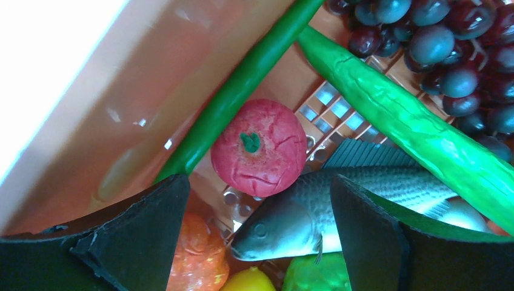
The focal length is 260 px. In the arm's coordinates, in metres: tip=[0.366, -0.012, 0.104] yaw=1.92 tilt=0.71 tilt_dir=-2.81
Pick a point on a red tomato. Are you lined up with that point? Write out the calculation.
Red tomato: at (259, 148)
Going straight down, the gripper lands at: (256, 173)
Offset right in the image ~ 0.003 m
Offset up in the image ~ 0.016 m
Image right, in the arm's axes = (cos(yaw), sin(yaw)) = (cos(1.92), sin(1.92)) = (-0.342, 0.940)
Image up, in the arm's axes = (-sin(yaw), cos(yaw)) = (-0.940, -0.342)
Move = offset right * image right + offset up * image up = 0.003 * (-0.342, 0.940) + 0.016 * (-0.940, -0.342) = (-0.016, -0.003) m
Target = tip + move = (0.366, -0.012) + (-0.016, -0.003) = (0.350, -0.015) m
Distance to move = sqrt((-0.016)**2 + (-0.003)**2) = 0.016 m
Lined up (within 0.02 m)? 0.016 < 0.02, so yes
